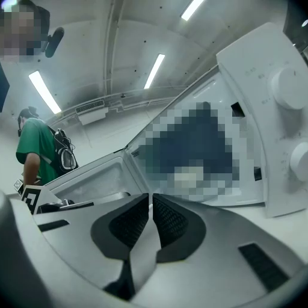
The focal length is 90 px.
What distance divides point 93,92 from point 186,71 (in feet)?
13.277

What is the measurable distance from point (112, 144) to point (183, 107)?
10.788 feet

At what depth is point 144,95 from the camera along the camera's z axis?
3.450 meters

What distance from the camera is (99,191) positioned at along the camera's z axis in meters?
0.248

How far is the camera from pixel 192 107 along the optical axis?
0.436 feet

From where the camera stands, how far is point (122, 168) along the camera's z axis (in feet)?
0.991

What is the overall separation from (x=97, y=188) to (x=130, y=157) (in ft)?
0.496

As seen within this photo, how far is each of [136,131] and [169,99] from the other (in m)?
2.438

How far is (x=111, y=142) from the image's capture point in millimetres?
3037

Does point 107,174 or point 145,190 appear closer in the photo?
point 107,174

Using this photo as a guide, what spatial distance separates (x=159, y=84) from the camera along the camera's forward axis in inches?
137.49

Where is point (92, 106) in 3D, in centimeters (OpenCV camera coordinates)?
(-188.0, -146.2, 223.6)

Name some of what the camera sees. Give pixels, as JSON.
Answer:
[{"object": "microwave", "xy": [280, 121]}]

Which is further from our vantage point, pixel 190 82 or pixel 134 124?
pixel 190 82

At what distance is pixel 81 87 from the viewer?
67.93 inches

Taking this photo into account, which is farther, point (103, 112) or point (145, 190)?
point (103, 112)

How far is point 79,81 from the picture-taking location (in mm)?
1513

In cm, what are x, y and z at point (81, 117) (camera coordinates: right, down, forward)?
(-225.7, -112.0, 226.7)
